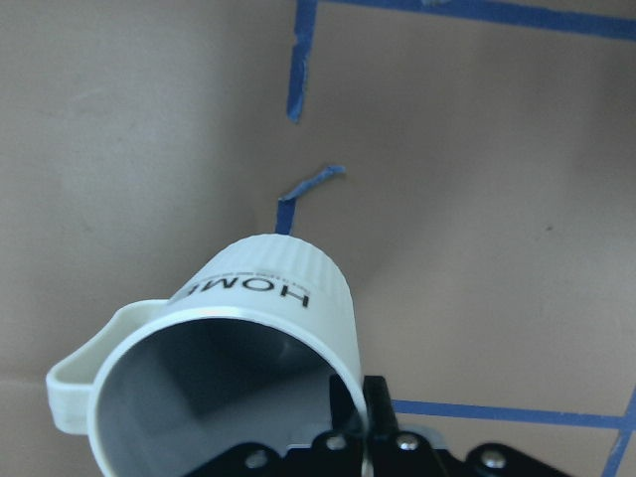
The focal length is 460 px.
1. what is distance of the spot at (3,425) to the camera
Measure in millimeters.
301 mm.
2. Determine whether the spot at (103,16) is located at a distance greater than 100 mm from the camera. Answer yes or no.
Yes.
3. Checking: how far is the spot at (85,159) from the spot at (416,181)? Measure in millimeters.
179 mm.
